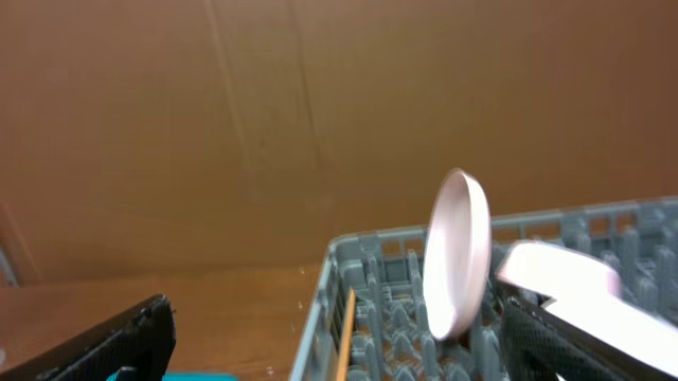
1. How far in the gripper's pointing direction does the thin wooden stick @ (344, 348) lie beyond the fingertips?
0.21 m
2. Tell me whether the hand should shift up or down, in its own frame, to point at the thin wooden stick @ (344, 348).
down
